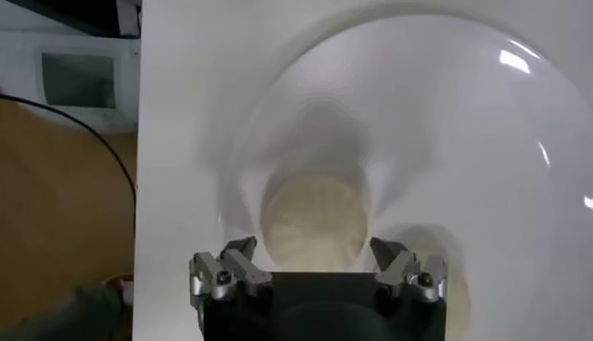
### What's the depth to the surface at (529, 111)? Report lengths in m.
0.246 metres

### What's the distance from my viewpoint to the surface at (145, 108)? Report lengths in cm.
24.4 centimetres

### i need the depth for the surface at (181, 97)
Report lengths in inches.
9.7 inches

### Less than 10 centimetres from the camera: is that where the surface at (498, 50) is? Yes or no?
no

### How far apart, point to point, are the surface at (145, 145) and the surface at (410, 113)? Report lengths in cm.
21.7 centimetres

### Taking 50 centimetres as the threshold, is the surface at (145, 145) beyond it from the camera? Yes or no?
no

